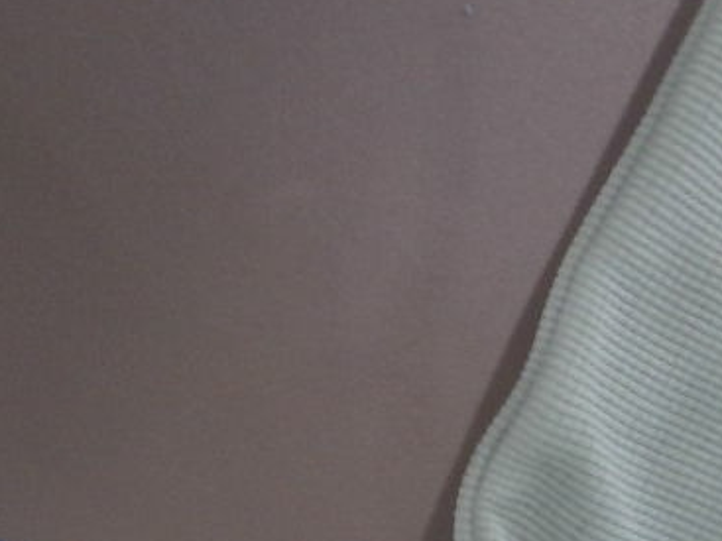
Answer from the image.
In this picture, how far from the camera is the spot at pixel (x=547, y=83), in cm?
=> 16.0
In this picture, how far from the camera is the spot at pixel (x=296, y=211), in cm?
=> 15.5
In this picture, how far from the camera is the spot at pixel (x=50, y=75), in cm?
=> 14.7
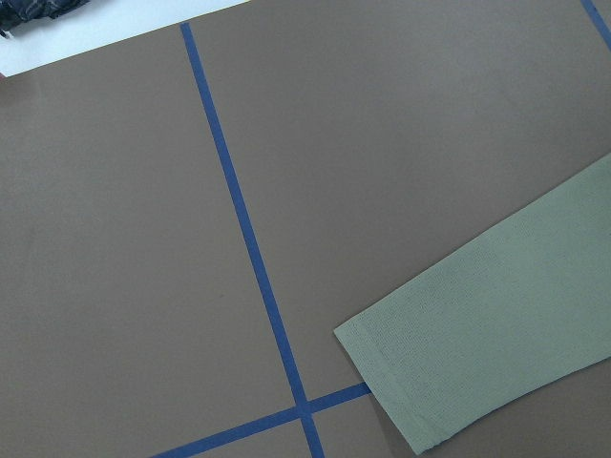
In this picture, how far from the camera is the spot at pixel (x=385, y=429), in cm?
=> 36.6
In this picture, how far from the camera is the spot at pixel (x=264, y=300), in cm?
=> 39.3
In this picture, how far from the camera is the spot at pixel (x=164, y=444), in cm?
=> 36.8
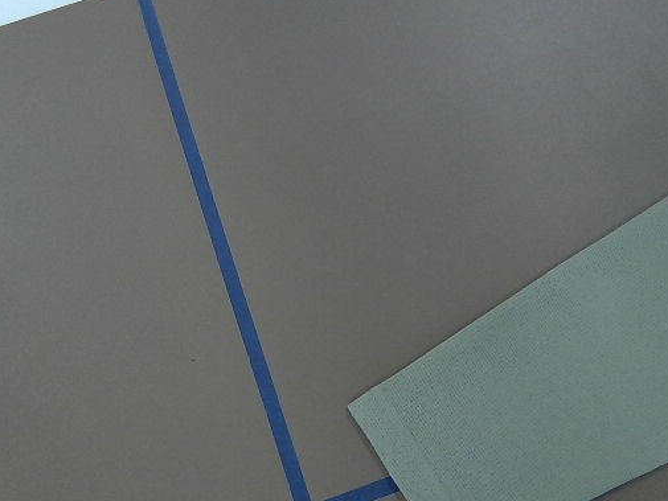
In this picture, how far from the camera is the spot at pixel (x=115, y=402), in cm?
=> 38.9
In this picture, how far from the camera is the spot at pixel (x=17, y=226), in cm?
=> 42.0
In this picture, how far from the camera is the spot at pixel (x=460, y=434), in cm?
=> 38.2
